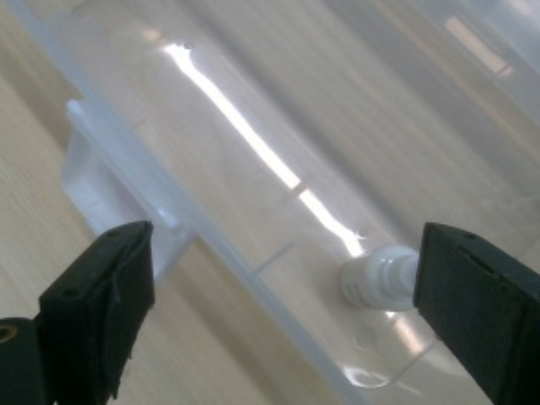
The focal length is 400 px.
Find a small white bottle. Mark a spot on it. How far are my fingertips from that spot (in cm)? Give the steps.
Where the fingertips would meet: at (278, 241), depth ≈ 11.2 cm
Small white bottle: at (378, 278), depth ≈ 17.4 cm
Forward = object depth - fingertip depth = 17.4 - 11.2 = 6.2 cm
Right of the fingertips ≈ 4.9 cm
Down from the fingertips ≈ 2.0 cm
Straight-line distance = sqrt(forward^2 + right^2 + down^2) = sqrt(6.2^2 + 4.9^2 + 2.0^2) = 8.2 cm
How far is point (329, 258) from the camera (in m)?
0.23
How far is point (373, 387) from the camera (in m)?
0.22
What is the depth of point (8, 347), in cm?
6.1
